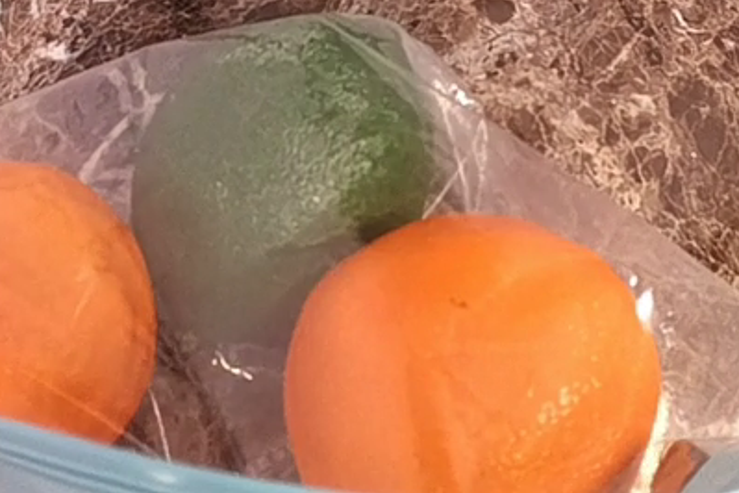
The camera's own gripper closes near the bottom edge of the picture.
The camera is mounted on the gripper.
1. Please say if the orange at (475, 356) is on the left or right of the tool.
Right.
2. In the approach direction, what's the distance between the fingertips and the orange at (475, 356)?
Approx. 1.4 centimetres.
